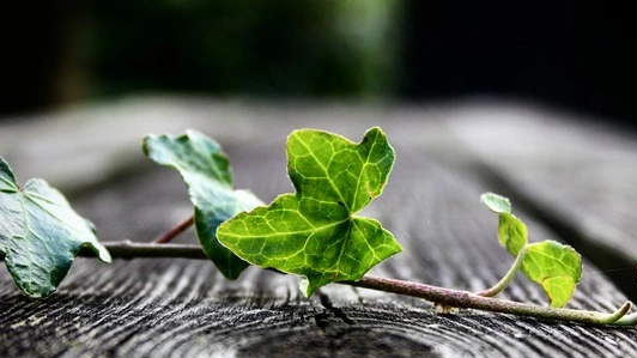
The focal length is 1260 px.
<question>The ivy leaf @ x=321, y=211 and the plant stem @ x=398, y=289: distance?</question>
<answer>0.019 meters</answer>
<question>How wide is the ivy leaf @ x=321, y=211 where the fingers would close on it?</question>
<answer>0.028 meters</answer>
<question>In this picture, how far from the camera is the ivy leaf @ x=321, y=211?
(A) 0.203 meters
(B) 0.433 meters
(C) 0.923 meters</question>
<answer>A</answer>
